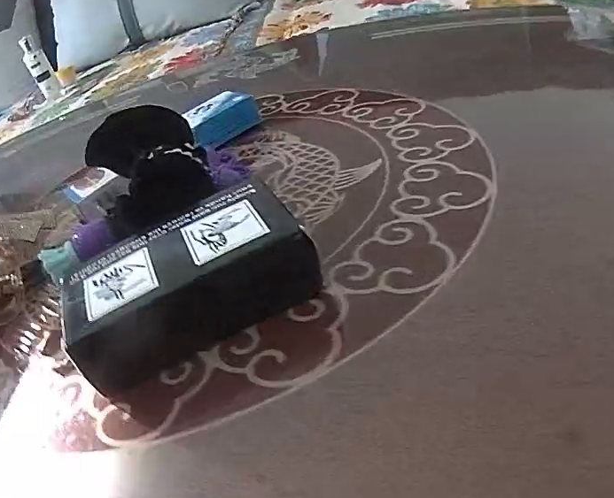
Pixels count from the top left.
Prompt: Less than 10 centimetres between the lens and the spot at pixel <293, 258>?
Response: nope

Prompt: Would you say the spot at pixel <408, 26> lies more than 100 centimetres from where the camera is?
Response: nope

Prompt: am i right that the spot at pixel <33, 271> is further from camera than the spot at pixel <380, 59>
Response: nope

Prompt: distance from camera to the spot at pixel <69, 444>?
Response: about 20 centimetres

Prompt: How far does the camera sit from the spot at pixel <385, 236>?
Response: about 24 centimetres

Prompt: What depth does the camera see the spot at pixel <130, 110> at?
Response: about 29 centimetres

